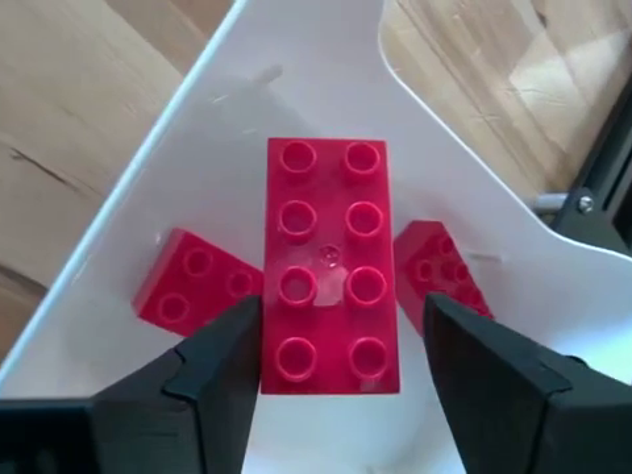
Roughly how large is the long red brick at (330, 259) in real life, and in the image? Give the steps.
True span ≈ 6.4 cm
Endpoints: (330, 138), (330, 394)
Span in pixels = 394 - 138 = 256 px
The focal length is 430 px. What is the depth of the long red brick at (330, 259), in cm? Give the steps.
Distance from the camera = focal length · true span / span in pixels = 430 · 6.4 / 256 = 10.8 cm
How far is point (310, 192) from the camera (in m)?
0.110
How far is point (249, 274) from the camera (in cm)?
15.2
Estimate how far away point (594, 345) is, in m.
0.208
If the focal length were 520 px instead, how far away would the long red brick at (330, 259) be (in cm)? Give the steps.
Distance from the camera = focal length · true span / span in pixels = 520 · 6.4 / 256 = 13.0 cm
